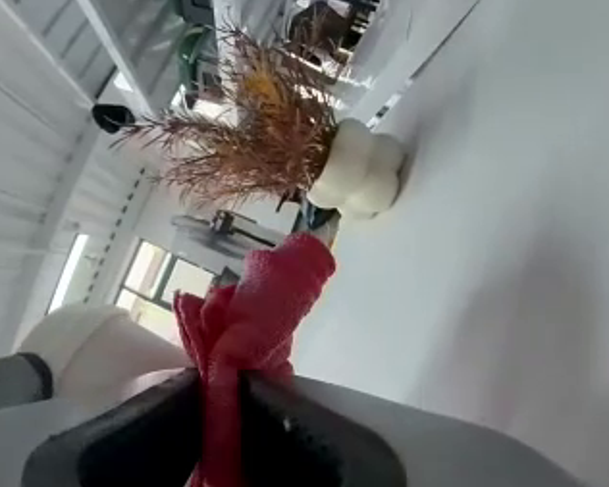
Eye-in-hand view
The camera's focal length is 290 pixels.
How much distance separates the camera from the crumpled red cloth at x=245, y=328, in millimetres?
103 mm
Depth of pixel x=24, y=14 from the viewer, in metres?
0.546 m
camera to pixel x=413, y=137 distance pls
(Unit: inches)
12.3 in
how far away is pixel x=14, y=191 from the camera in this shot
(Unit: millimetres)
1713 mm
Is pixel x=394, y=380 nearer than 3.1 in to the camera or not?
no
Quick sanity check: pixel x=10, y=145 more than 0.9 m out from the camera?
yes
